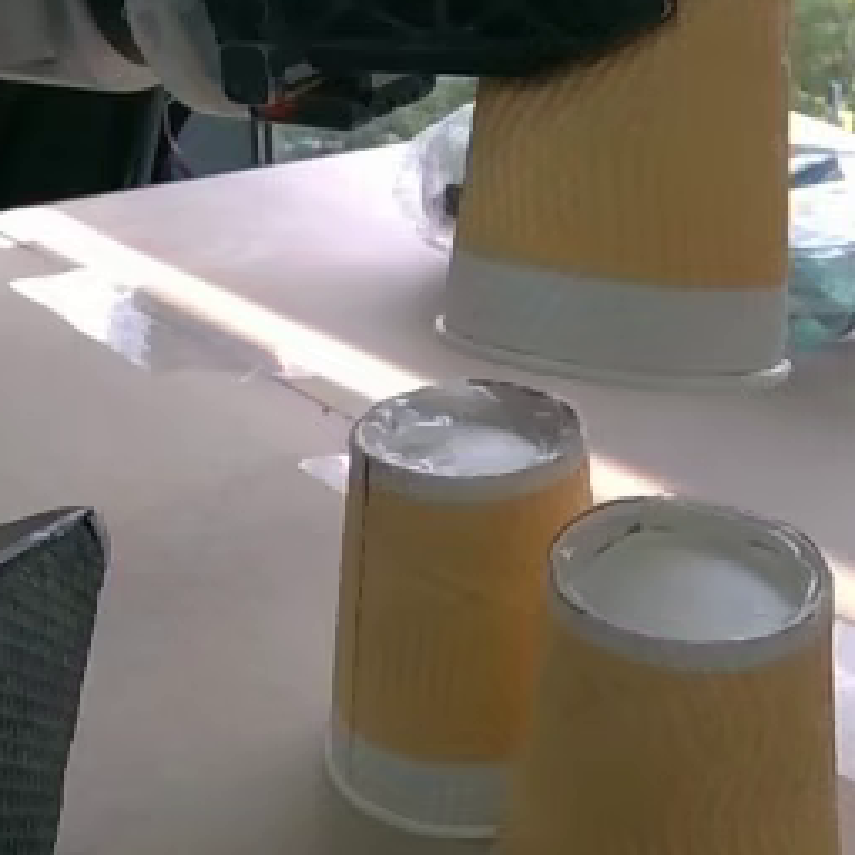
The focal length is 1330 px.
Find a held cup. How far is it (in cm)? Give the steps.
Pixel: (625, 149)
Endpoints: (472, 142), (790, 149)
Span in the image = √((790 - 472)² + (149 - 142)²) = 318 px
Real span ≈ 6.4 cm
Depth = focal length × real span / span in the image = 1330 × 6.4 / 318 = 26.8 cm
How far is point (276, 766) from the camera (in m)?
0.319
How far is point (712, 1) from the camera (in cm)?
24.4
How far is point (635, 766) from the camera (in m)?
0.237
